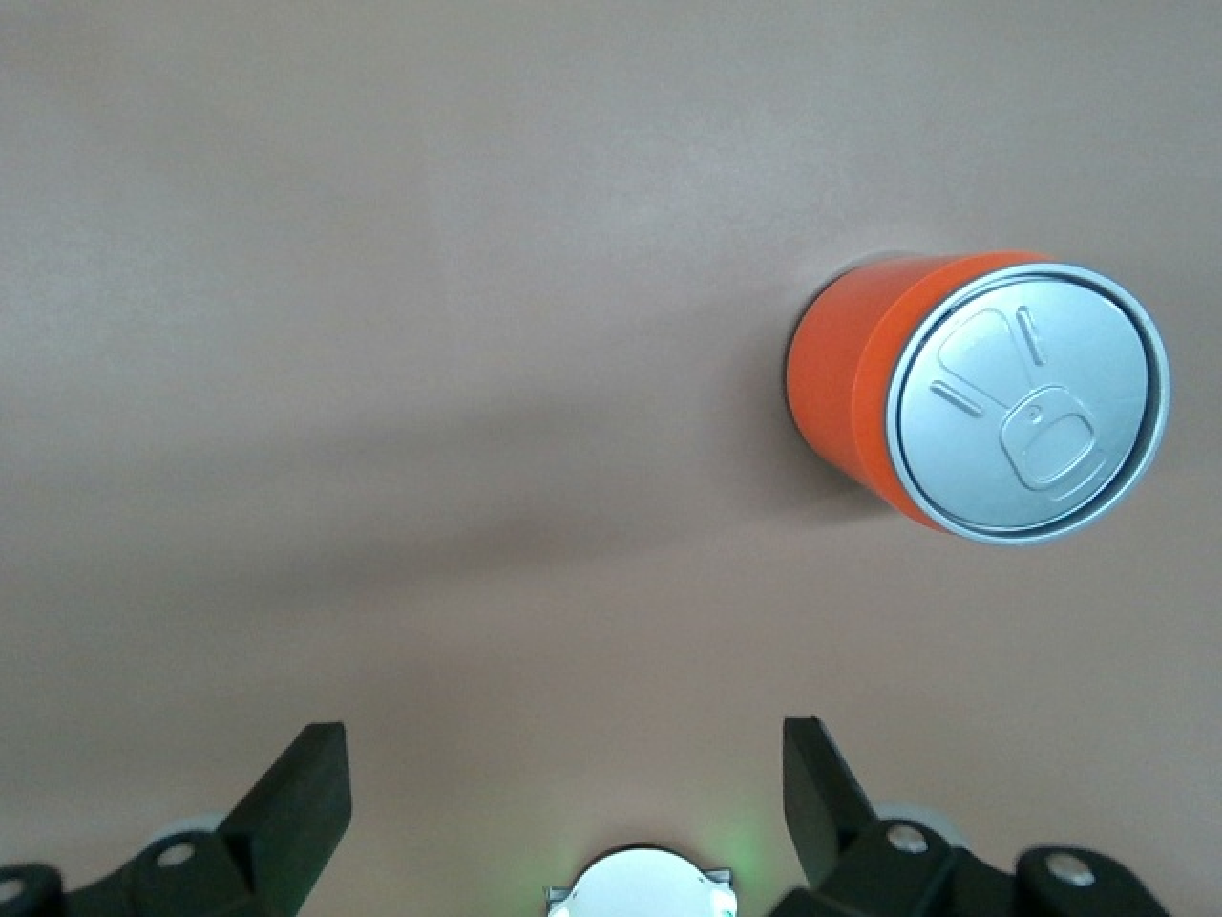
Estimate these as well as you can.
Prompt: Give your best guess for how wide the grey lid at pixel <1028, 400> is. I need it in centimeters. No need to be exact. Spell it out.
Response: seventeen centimetres

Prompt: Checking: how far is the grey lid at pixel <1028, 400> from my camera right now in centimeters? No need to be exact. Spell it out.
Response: forty-two centimetres

